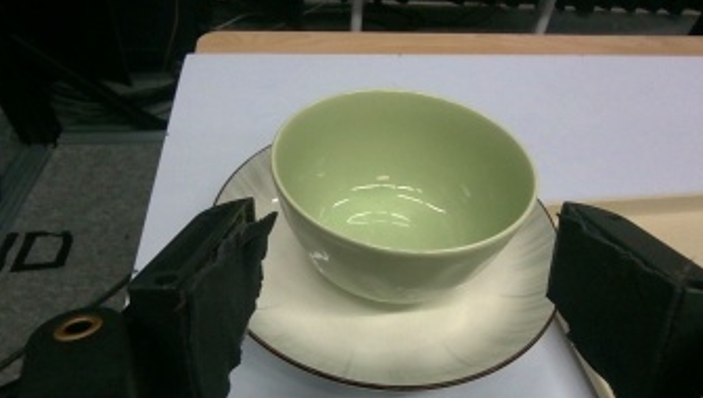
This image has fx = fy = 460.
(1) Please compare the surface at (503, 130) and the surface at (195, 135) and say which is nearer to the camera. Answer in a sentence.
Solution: The surface at (503, 130) is the nearer one.
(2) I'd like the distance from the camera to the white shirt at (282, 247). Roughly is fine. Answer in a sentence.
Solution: I don't see a white shirt.
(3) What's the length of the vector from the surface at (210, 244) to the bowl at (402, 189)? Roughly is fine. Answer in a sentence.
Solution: My estimate is 0.21 metres.
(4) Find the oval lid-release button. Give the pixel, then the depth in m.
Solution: I can't see the oval lid-release button here.
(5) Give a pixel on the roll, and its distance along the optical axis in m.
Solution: I can't tell, because I don't see any roll.
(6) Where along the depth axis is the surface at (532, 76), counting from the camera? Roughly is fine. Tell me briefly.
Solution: Maybe 0.44 metres.
